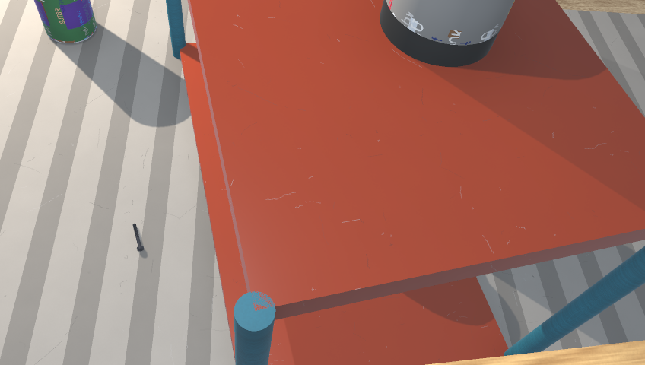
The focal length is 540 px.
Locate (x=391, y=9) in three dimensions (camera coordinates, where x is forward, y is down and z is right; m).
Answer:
(0.278, -0.089, 0.036)

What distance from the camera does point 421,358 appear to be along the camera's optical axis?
1.399 feet

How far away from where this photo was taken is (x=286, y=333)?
0.424m

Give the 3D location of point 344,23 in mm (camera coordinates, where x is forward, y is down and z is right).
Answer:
(292, -86, 12)

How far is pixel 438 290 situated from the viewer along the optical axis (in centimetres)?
46.2

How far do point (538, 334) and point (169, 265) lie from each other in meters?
0.297

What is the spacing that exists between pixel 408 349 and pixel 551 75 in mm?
243

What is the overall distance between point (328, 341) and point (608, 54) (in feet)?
1.776

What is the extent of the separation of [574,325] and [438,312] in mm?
121

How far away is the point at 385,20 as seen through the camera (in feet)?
0.942

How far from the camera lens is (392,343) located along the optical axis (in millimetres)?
430

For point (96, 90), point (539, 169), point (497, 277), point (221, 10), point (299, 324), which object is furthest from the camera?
point (96, 90)

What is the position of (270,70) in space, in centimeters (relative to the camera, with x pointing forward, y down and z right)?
(26.5, -5.5, -2.6)

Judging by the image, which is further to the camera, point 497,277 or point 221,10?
point 497,277

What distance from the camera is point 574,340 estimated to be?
467 mm

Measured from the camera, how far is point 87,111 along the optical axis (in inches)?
21.28

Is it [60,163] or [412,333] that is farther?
[60,163]

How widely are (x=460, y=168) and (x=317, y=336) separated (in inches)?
9.12

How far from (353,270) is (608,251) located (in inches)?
16.28

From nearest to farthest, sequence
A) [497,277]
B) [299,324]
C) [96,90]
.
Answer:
[299,324] < [497,277] < [96,90]

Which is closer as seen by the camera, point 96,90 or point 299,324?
point 299,324

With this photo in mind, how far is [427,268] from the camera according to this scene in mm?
214

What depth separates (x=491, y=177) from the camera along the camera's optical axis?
0.244m
